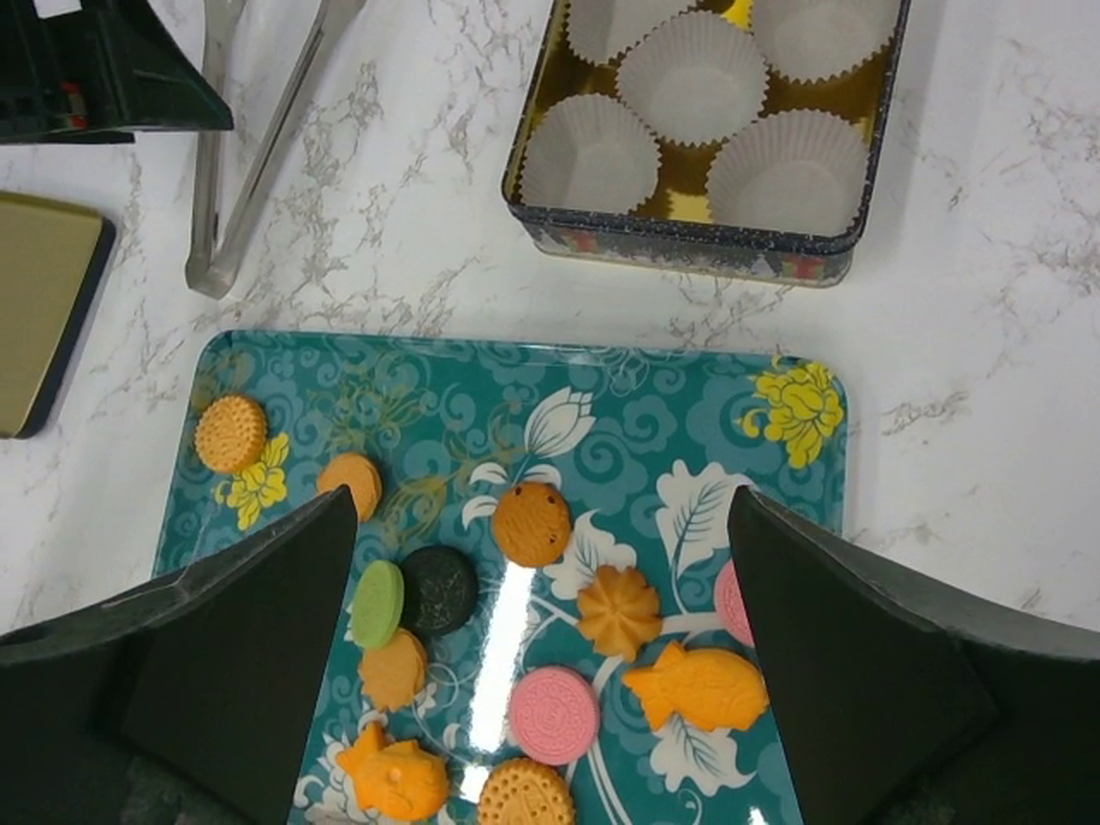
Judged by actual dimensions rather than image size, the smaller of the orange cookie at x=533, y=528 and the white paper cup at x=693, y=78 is the orange cookie.
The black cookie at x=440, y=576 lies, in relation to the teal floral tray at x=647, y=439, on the left side of it in the image.
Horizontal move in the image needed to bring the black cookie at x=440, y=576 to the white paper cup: right.
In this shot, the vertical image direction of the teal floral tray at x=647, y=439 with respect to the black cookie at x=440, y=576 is up.
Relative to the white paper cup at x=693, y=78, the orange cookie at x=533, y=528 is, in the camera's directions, 85 millimeters left, 237 millimeters down and 15 millimeters back.
